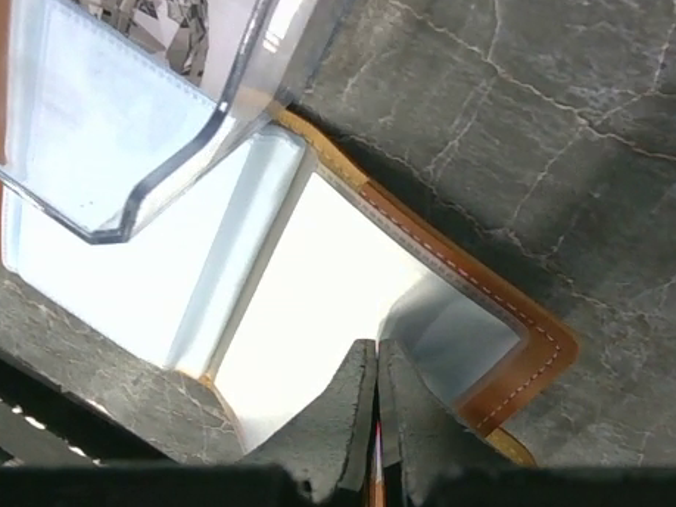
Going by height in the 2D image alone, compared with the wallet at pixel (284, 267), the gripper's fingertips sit lower.
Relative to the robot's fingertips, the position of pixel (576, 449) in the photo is lower.
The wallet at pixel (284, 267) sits 3.7 centimetres from the gripper's fingertips.
